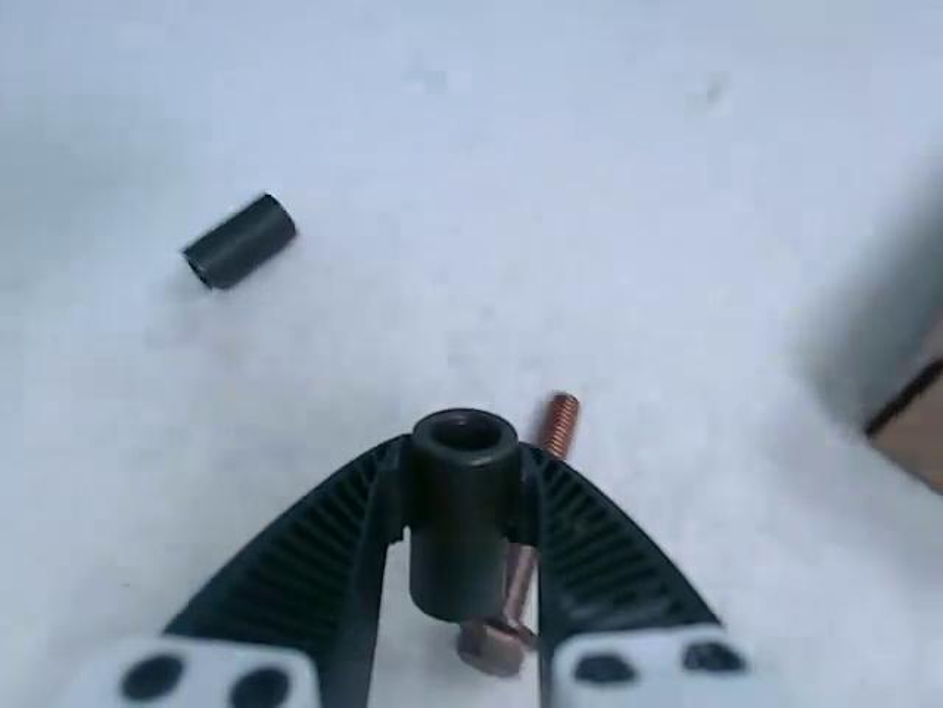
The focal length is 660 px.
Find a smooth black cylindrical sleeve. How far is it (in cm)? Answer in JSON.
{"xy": [254, 235], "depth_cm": 21.5}
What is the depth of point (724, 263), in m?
0.221
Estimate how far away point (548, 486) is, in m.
0.113
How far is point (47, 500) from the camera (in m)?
0.182
